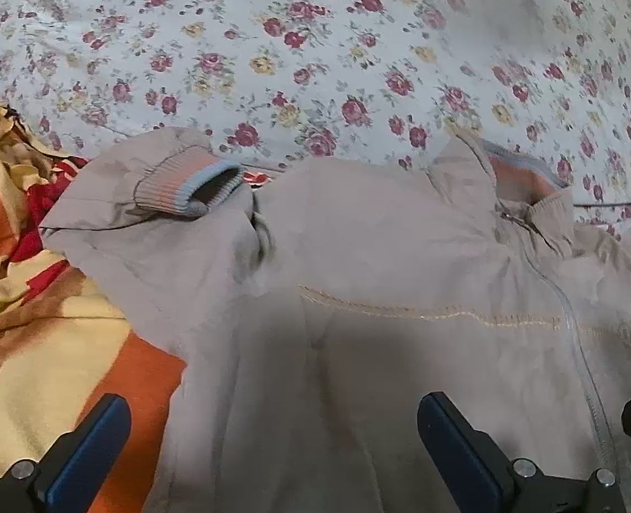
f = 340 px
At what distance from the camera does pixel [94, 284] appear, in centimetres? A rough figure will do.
18 cm
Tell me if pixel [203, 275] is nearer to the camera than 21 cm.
yes
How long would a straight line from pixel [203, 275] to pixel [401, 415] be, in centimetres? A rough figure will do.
11 cm
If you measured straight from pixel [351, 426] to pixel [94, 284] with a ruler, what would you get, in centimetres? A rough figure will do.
18 cm
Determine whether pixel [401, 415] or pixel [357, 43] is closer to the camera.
pixel [401, 415]
